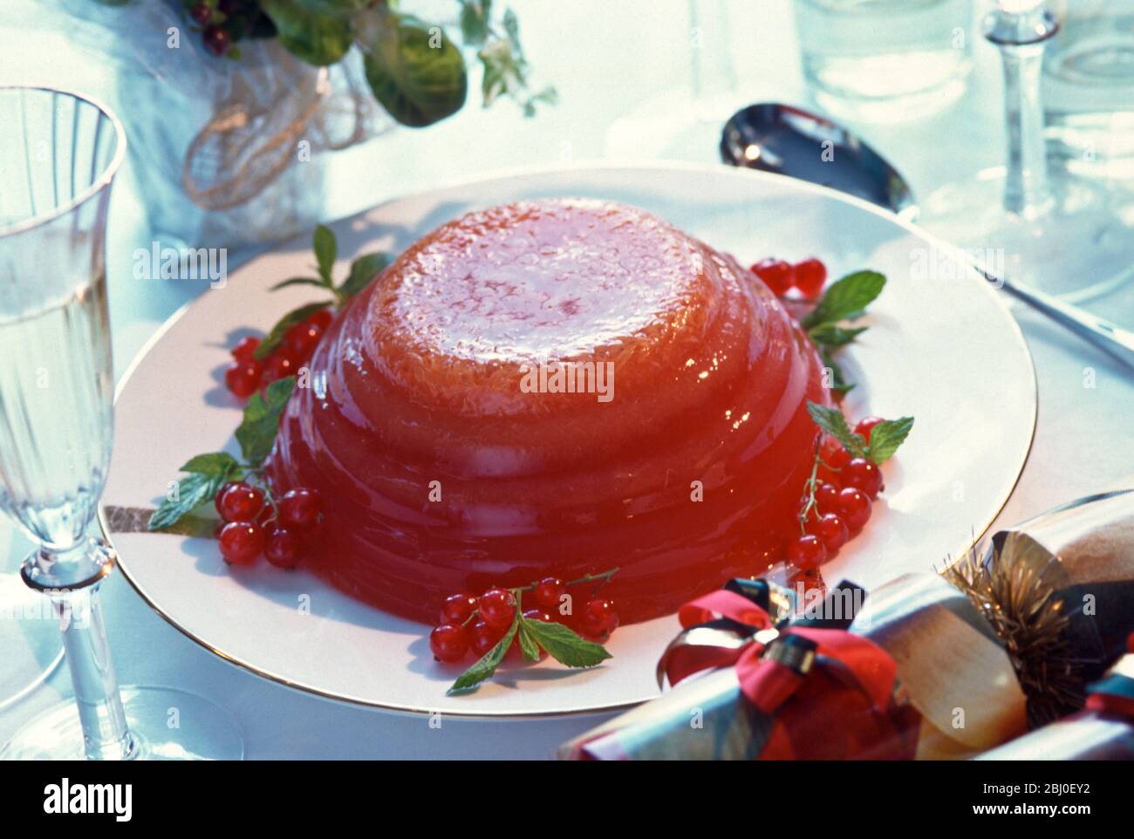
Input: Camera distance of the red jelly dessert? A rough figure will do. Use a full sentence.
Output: The red jelly dessert is at a depth of 65 cm.
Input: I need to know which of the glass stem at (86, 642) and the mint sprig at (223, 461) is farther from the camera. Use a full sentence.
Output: Of the glass stem at (86, 642) and the mint sprig at (223, 461), the one farther from the camera is the mint sprig.
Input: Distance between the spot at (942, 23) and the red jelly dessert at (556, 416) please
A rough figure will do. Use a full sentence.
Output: Between the spot at (942, 23) and the red jelly dessert at (556, 416), the distance is 34 cm.
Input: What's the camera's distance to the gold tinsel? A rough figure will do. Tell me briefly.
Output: The depth of the gold tinsel is 55 cm.
